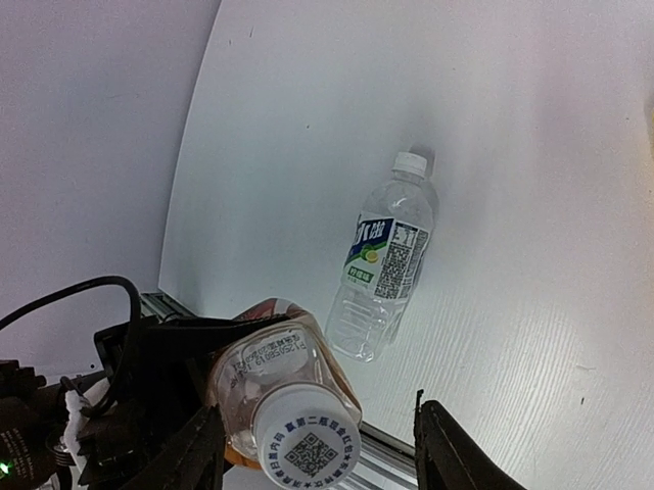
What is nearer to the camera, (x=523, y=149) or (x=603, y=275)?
(x=603, y=275)

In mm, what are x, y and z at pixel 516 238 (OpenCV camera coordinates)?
(178, -7, 285)

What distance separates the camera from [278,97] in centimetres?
48.1

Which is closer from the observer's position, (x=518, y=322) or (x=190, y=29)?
(x=518, y=322)

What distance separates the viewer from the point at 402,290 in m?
0.305

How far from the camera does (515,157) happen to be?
28.5cm

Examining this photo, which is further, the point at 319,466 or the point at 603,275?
the point at 603,275

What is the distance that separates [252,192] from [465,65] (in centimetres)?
33.3

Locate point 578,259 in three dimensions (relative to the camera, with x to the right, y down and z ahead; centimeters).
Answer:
(22.4, 1.2, 24.7)

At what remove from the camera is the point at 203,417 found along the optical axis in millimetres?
83

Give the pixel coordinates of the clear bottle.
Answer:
(383, 261)

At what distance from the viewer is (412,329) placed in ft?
1.134

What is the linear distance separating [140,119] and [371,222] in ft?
1.757

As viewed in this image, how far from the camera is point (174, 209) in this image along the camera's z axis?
65.4 cm

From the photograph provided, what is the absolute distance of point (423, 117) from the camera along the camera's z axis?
1.129 ft

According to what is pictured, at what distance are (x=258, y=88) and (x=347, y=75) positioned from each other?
0.173 metres

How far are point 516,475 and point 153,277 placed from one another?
71.6 centimetres

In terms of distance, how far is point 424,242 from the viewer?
1.035ft
